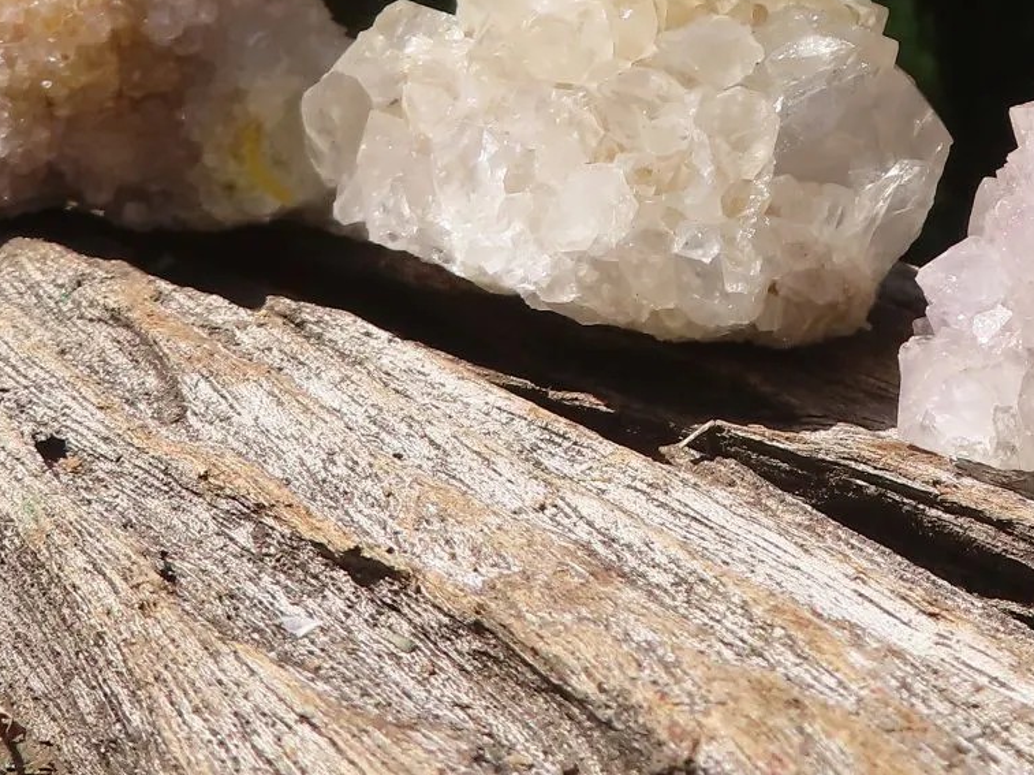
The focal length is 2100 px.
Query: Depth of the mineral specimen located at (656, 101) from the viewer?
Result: 0.191m or so.
